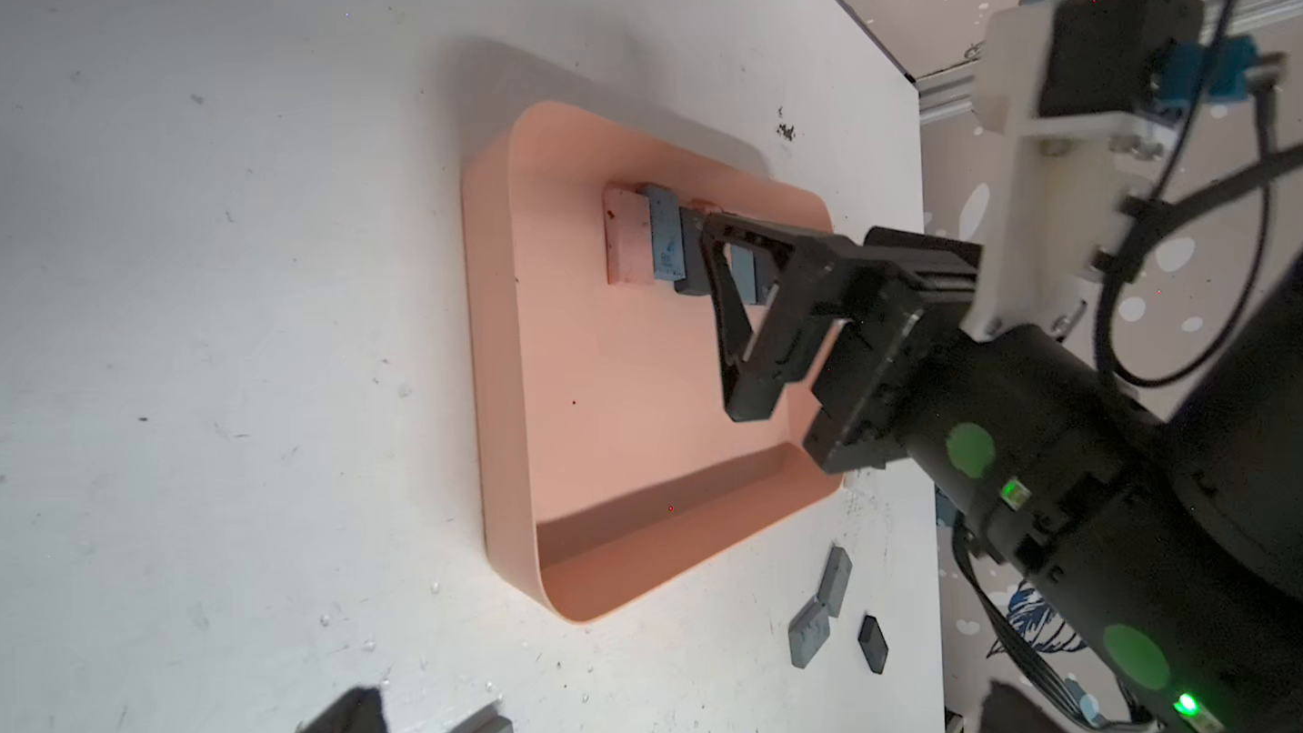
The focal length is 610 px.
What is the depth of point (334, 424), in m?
0.203
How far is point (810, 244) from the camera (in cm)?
17.8
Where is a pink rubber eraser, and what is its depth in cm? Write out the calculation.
Pixel: (623, 205)
Edge pixels: (625, 188), (631, 282)
Size in the image = √((631 − 625)² + (282 − 188)²) = 94 px
Real size ≈ 4.4 cm
Depth = focal length × real size / size in the image = 610 × 4.4 / 94 = 28.6 cm
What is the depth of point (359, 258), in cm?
21.2
